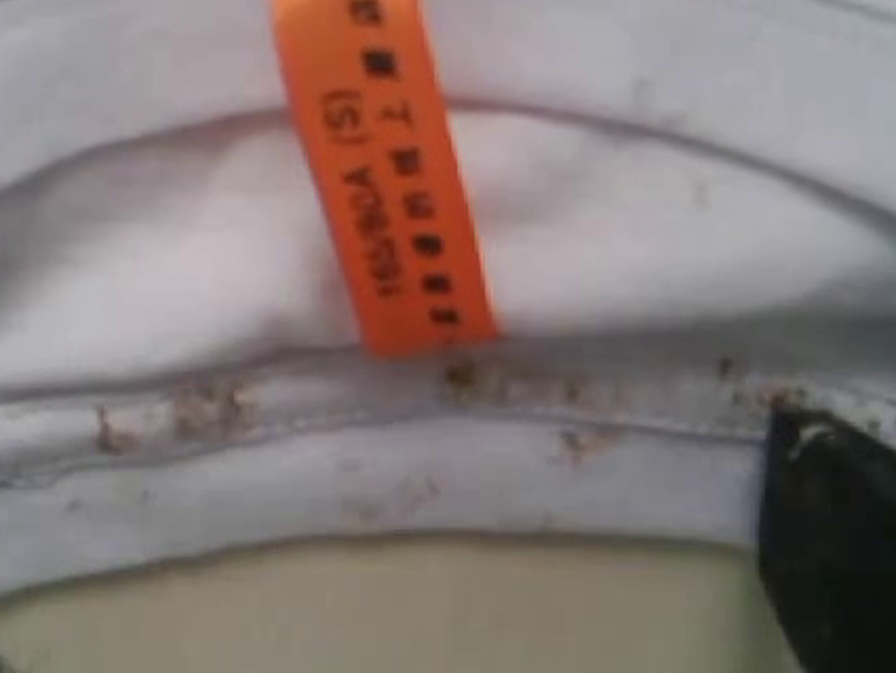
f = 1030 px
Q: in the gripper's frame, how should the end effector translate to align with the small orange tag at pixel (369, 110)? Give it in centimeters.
That's 0.1cm to the right and 4.8cm up.
